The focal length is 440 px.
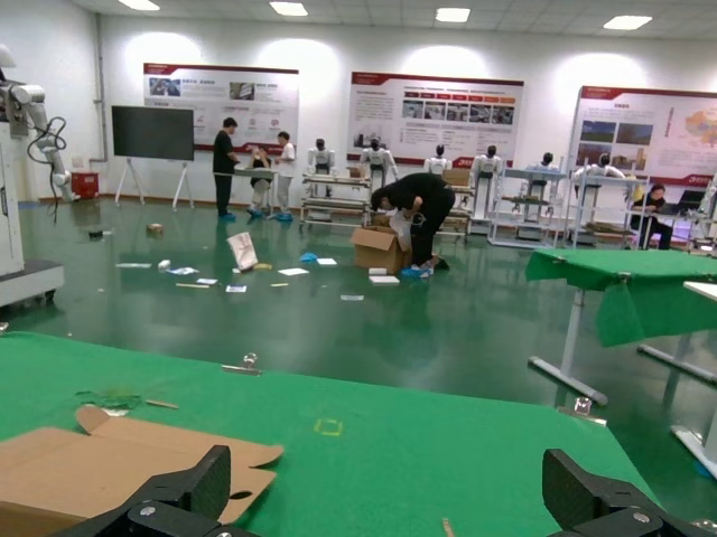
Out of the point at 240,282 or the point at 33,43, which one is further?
the point at 33,43

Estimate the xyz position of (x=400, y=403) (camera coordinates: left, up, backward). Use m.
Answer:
(-0.066, -0.221, -0.734)

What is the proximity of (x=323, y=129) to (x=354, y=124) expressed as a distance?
477 mm

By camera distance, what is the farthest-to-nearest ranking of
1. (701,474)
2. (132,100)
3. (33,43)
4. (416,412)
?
1. (132,100)
2. (33,43)
3. (701,474)
4. (416,412)

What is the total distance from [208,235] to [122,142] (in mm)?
2719

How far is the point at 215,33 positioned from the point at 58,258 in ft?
13.57

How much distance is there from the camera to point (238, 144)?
22.076ft

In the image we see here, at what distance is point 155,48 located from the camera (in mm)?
6458

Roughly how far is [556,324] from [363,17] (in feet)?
16.08

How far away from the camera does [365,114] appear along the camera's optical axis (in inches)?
255.14

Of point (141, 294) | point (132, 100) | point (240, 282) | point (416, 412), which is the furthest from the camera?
point (132, 100)

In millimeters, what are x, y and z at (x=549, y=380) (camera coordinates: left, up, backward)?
(-1109, -645, -2569)

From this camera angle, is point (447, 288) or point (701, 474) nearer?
point (701, 474)

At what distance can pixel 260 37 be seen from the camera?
20.770 ft

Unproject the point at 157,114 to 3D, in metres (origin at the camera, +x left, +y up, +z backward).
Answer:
(3.030, 2.339, -6.487)

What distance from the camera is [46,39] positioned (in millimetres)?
5871

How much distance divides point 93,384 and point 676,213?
19.121 feet

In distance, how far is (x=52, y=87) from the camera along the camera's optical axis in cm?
604.9

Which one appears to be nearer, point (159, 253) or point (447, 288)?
point (447, 288)

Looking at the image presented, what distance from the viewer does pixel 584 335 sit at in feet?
10.38

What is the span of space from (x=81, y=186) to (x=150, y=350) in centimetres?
565.7

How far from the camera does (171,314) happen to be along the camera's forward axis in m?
3.09

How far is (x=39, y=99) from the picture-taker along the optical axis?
2697mm
